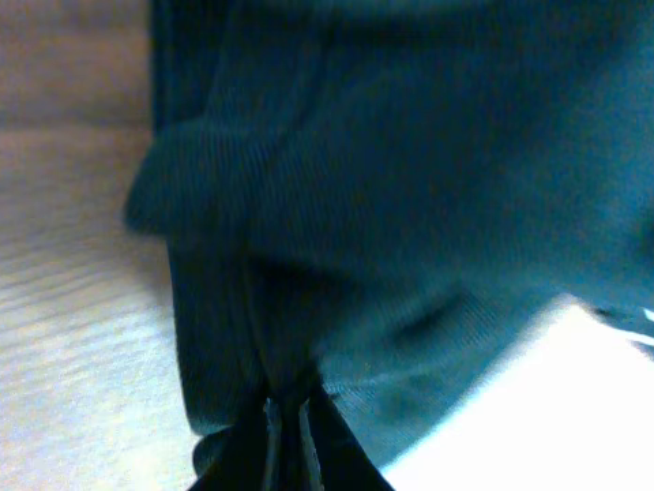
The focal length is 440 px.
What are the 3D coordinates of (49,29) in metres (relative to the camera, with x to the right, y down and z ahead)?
(-0.055, -0.043, 0.083)

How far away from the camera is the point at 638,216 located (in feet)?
0.428

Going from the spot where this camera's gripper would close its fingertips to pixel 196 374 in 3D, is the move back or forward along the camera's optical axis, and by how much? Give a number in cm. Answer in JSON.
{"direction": "forward", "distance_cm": 1.8}

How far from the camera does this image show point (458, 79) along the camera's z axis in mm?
109

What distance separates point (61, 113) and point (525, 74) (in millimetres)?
108

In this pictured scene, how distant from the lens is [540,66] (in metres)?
0.112

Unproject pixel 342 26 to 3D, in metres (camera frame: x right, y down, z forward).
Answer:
(0.003, -0.048, 0.097)

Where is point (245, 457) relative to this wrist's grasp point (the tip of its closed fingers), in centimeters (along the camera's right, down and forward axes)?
(-0.2, -0.4, -3.4)

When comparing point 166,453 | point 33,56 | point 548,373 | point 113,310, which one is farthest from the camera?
point 548,373

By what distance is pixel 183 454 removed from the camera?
12.9 centimetres

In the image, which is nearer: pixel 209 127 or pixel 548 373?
pixel 209 127

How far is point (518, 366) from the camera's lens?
0.148m

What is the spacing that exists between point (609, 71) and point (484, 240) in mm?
53

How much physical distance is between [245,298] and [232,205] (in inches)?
0.92

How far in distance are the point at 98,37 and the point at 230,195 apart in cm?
4.2

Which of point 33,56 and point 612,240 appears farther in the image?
point 612,240

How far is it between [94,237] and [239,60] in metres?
0.052

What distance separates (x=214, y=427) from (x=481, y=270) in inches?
3.32

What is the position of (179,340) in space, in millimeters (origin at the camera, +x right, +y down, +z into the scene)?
(-38, 24, 111)

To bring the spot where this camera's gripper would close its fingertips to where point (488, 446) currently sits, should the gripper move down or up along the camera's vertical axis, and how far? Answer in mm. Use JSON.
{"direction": "down", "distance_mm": 36}

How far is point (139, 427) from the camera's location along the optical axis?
0.399 feet

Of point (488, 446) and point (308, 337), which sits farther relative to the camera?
point (488, 446)

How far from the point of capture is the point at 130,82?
90 millimetres

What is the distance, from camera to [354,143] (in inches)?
4.17

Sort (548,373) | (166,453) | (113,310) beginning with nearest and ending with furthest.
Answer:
(113,310) < (166,453) < (548,373)

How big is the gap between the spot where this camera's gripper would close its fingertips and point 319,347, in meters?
0.020

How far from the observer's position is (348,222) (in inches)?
4.24
